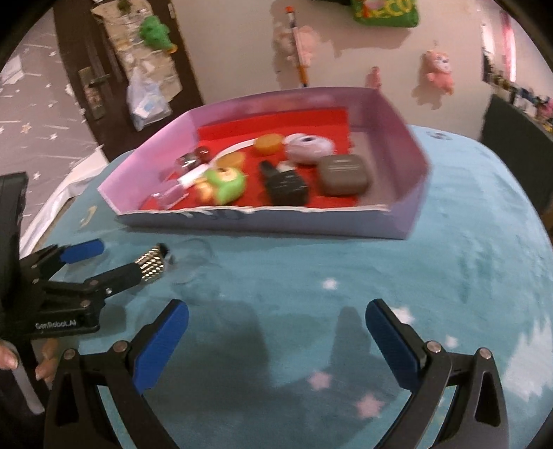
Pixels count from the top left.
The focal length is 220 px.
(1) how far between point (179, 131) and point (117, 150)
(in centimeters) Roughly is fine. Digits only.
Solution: 66
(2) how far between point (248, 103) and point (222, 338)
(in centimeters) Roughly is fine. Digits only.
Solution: 32
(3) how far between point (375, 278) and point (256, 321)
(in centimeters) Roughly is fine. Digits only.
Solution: 8
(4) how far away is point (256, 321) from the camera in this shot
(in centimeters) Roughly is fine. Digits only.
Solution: 13
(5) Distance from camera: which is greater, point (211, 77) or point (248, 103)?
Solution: point (211, 77)
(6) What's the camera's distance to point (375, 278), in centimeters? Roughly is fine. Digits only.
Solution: 13
